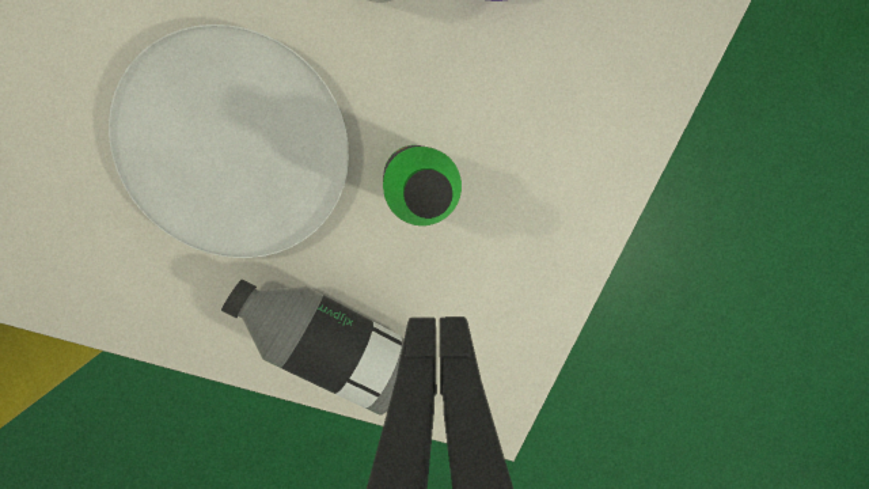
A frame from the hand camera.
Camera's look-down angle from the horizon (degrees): 74 degrees
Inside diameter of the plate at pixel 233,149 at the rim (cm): 18 centimeters
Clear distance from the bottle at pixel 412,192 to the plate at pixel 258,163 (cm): 3 centimeters
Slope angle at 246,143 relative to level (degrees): 0 degrees
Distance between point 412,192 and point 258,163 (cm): 17 centimeters
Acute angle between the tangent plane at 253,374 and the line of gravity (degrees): 90 degrees
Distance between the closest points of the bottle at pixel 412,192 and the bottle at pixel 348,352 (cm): 10 centimeters
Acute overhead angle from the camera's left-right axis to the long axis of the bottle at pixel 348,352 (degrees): 33 degrees
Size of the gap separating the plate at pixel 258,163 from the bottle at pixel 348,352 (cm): 2 centimeters
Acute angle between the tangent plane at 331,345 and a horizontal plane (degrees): 27 degrees
